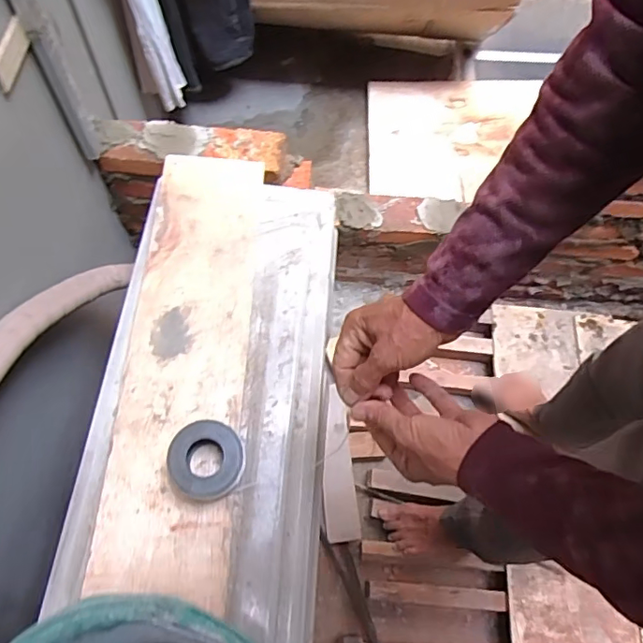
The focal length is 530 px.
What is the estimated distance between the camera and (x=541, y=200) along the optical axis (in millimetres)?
368

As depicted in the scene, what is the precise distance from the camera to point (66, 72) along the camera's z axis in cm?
80.5

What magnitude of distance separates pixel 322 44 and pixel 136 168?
2.719ft

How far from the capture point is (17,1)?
0.659 metres

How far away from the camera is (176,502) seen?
60.8 cm

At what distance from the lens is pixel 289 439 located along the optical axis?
66.5 centimetres

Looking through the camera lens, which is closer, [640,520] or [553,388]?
[640,520]

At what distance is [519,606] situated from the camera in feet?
3.427

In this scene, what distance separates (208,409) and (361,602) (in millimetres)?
642

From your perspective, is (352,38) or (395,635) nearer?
(395,635)

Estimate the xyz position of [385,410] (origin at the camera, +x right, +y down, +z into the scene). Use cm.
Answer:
(5.3, 7.4, 44.8)

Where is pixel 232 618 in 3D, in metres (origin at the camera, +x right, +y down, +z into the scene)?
(-0.095, 0.315, 0.572)

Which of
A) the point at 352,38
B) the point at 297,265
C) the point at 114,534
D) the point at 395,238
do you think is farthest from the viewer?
the point at 352,38

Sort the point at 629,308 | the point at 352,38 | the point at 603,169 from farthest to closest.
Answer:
the point at 352,38 → the point at 629,308 → the point at 603,169

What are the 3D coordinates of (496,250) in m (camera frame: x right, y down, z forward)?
(0.129, -0.053, 0.392)

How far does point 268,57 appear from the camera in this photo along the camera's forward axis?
4.763ft

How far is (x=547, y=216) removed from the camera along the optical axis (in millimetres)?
376

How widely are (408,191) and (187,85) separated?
601 millimetres

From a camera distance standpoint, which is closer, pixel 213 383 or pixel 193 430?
pixel 193 430

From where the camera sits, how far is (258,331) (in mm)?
719

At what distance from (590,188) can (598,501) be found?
0.205 metres

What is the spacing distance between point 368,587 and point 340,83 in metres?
1.304

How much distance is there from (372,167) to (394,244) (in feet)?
0.949
